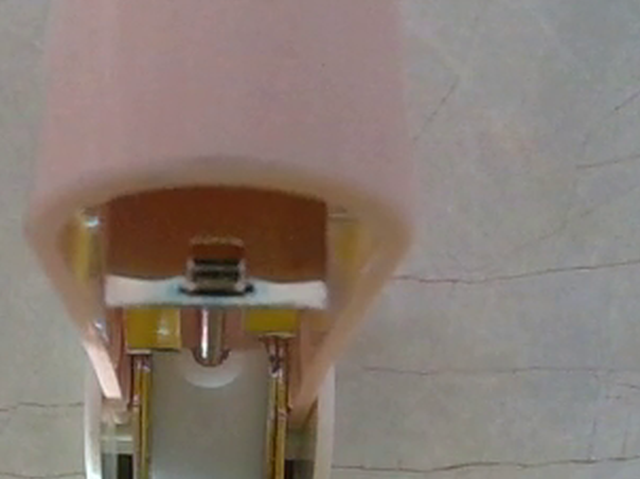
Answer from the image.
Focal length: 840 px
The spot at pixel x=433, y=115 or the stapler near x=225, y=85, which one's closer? the stapler near x=225, y=85
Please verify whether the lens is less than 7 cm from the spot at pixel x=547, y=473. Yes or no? no
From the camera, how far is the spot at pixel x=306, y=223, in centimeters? 5.2 cm
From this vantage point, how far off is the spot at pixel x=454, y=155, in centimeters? 11.3 cm
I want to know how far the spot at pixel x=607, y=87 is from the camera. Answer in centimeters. 11.5 cm
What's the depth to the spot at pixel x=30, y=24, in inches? 4.1 in
